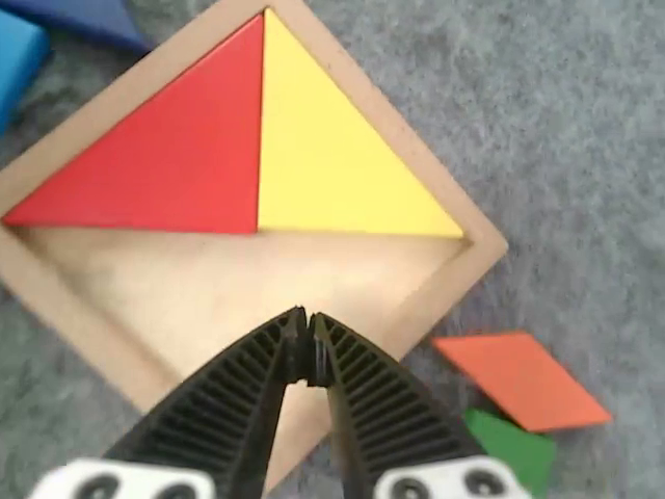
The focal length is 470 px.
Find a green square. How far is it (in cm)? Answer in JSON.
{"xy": [527, 452], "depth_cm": 16.3}
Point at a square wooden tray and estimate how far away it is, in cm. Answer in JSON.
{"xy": [147, 304], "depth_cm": 14.3}
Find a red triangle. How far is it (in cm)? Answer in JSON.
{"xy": [177, 166], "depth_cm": 13.9}
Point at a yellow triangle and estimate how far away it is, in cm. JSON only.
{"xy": [330, 174], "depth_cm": 14.8}
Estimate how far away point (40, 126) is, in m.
0.139
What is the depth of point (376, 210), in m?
0.151
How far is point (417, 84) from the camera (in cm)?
16.5
